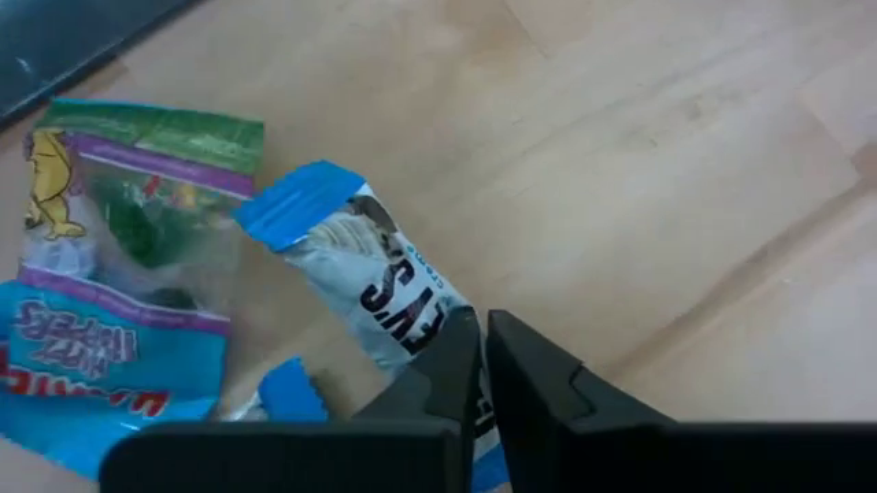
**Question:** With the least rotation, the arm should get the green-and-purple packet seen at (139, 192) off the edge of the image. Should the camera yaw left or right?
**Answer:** right

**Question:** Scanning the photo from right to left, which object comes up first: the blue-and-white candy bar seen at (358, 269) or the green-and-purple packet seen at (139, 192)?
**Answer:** the blue-and-white candy bar

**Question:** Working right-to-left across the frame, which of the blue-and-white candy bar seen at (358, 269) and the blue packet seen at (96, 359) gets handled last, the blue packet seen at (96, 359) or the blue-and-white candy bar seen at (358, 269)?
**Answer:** the blue packet

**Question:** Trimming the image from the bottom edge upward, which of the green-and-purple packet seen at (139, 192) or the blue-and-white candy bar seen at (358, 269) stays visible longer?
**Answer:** the green-and-purple packet

